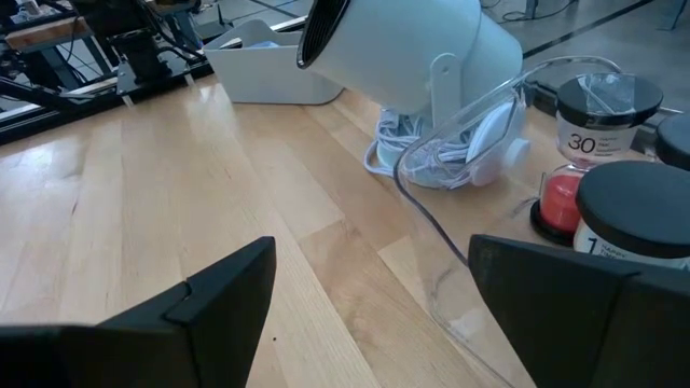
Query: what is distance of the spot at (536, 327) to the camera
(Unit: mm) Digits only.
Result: 77
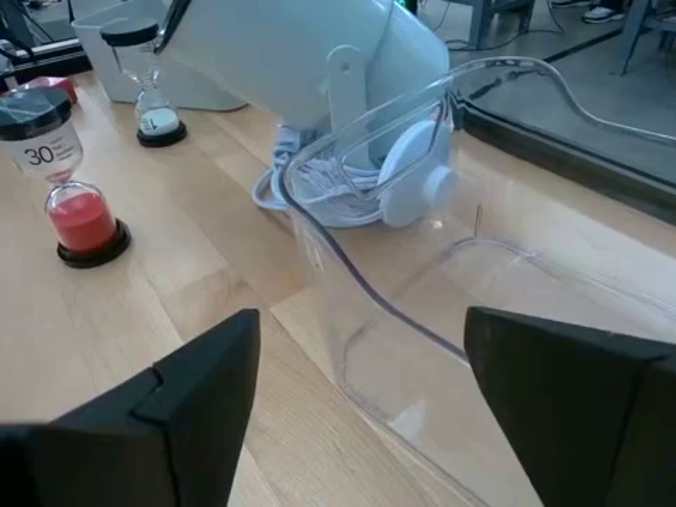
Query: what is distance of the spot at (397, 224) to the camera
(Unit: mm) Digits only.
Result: 296
